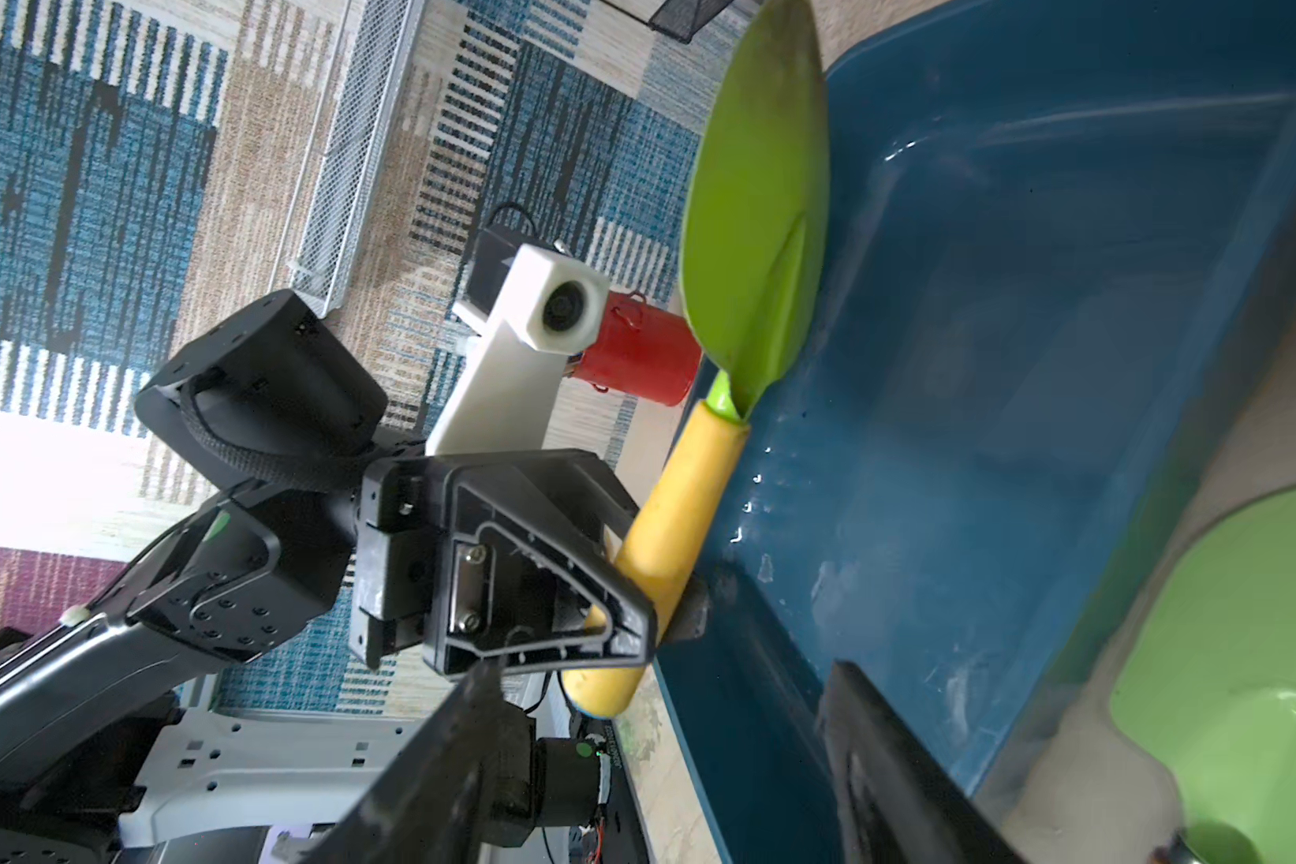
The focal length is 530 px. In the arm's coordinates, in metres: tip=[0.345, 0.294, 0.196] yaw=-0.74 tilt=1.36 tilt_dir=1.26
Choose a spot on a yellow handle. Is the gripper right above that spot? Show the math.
Yellow handle: at (665, 540)
Spot straight below the gripper: (1161, 739)
Gap right in the image: about -0.047 m
Gap up in the image: about 0.046 m
Image right, in the arm's axes = (cos(yaw), sin(yaw)) = (cos(-0.74), sin(-0.74)) = (0.738, -0.674)
Image up, in the arm's axes = (-sin(yaw), cos(yaw)) = (0.674, 0.738)
Move = gap right * image right + gap up * image up = -0.047 * (0.738, -0.674) + 0.046 * (0.674, 0.738) = (-0.004, 0.066) m
Target = tip + move = (0.345, 0.294) + (-0.004, 0.066) = (0.341, 0.360) m
Distance to move = sqrt((-0.004)^2 + 0.066^2) = 0.066 m
Lined up (within 0.02 m)? 0.066 >= 0.02, so no
